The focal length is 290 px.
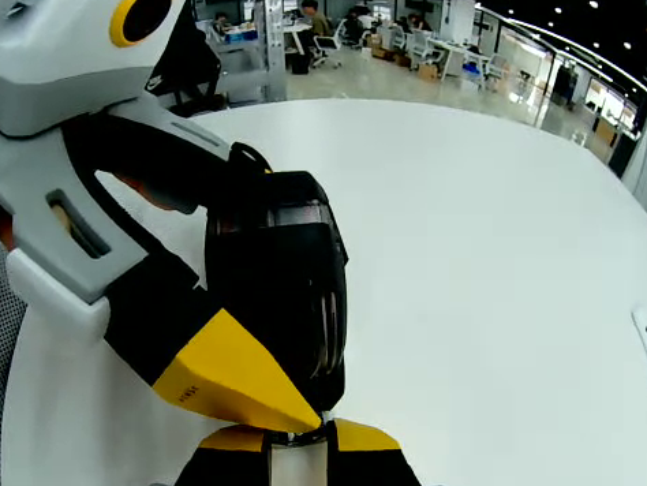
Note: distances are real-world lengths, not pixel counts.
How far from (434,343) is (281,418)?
0.369ft

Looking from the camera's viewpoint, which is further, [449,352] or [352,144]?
[352,144]

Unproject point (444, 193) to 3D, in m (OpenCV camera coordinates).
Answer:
(0.115, -0.049, 0.256)

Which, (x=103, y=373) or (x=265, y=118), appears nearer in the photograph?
(x=103, y=373)

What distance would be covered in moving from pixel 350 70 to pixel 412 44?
1144mm

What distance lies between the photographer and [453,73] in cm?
352.7

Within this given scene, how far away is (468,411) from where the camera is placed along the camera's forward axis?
124mm

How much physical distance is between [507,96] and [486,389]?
5.329 meters

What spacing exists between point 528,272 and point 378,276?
138 mm

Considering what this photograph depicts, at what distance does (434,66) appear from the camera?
3.313m

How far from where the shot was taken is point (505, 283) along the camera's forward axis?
0.612 feet

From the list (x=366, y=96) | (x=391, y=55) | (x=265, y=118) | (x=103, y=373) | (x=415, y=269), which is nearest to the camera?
(x=103, y=373)

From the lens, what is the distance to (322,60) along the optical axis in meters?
3.620

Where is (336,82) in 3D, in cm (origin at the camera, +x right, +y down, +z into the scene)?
(17.9, -186.6, 298.5)

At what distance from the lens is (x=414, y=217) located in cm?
22.6

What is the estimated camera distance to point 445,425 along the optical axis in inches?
4.68

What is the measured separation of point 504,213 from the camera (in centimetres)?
24.7

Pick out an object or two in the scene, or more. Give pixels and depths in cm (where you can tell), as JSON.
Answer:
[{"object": "blade hook", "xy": [306, 434]}, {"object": "tape measure", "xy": [276, 273], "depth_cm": 8.7}]
